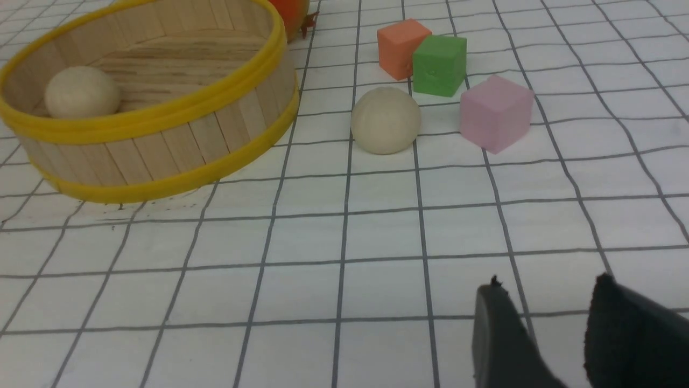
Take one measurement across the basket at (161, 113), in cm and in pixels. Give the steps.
Physical size ≈ 20.1 cm
Edges: (12, 130), (292, 61)
Apparent size = √((292 − 12)² + (130 − 61)²) = 288 px
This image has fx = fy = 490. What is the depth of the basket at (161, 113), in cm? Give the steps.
Depth = focal length × physical size ÷ apparent size = 490 × 20.1 ÷ 288 = 34.2 cm
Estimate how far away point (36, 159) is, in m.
0.35
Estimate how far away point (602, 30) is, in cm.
44.2
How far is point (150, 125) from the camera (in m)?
0.31
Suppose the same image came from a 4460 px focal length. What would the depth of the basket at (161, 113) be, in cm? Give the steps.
Depth = focal length × physical size ÷ apparent size = 4460 × 20.1 ÷ 288 = 311.3 cm
